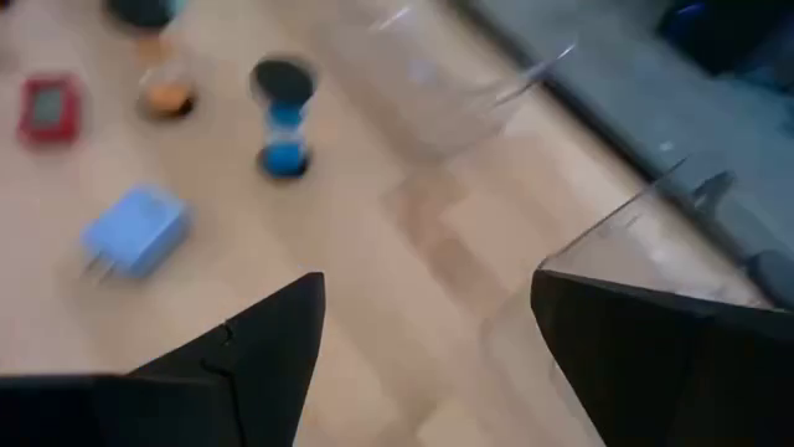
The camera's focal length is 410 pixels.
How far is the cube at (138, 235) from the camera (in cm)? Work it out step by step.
Real size ≈ 5.0 cm
Opposite edges: (111, 208), (162, 259)
Size in the image = √((162 - 111)² + (259 - 208)²) = 72 px
Depth = focal length × real size / size in the image = 410 × 5.0 / 72 = 28.5 cm
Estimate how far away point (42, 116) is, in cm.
32.8
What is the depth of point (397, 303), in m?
0.330
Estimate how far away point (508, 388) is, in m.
0.315
